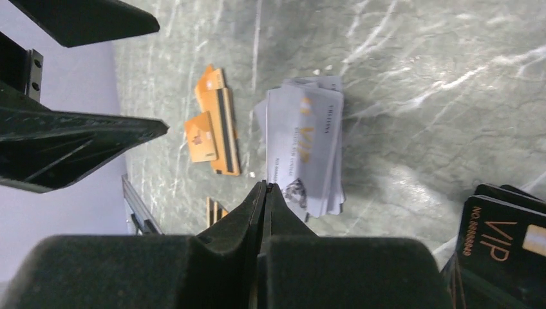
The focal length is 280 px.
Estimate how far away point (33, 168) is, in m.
0.157
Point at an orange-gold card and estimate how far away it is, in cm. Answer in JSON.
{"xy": [197, 125], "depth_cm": 33.0}
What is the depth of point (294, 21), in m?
0.195
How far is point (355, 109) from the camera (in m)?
0.171
